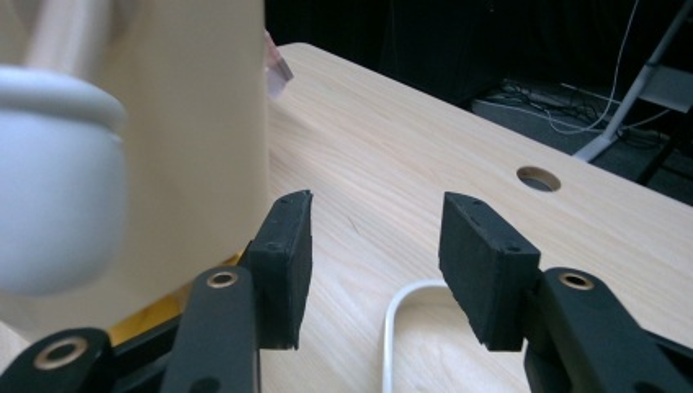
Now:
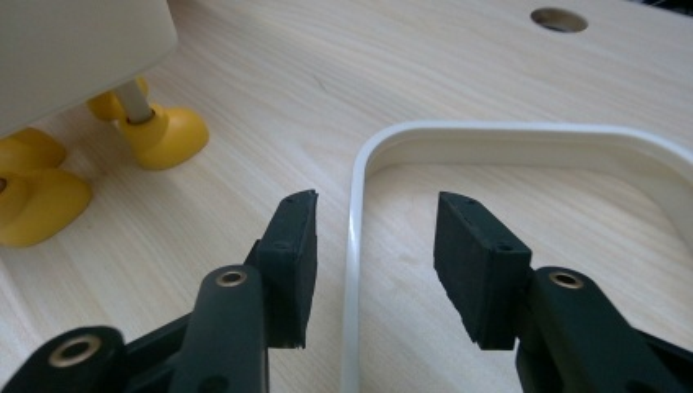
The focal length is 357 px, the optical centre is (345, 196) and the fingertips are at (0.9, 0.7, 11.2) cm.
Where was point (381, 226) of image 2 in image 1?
[401, 359]
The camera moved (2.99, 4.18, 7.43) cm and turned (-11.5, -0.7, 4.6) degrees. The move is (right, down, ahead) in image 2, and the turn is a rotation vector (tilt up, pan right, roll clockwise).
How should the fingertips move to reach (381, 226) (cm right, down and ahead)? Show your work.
In image 1: (401, 359)
Lens distortion: small
With the camera's turn undone = (401, 359) rotated by (11.5, 0.7, -4.6) degrees = (411, 274)
Shift in y = 274 - 226 = 48 px
Pixels from centre = 274 - 196 = 78 px
Depth = (focal length · move down - pixels from centre · move ahead) / shift = (357 · 4.18 - 78 · 7.43) / 48 = (1492.26 - 579.54) / 48 = 912.72 / 48 = 19.0 cm
Right of the camera = (x - centre x) · depth / focal length = (381 - 345) · 19.0 / 357 = 1.9 cm
Down from the camera = (y - centre y) · depth / focal length = (226 - 196) · 19.0 / 357 = 1.6 cm
Offset = (right, down, depth) - fingertips = (1.9, 1.6, 19.0) - (0.9, 0.7, 11.2) = (1.0, 0.9, 7.8) cm
Between the fingers? no
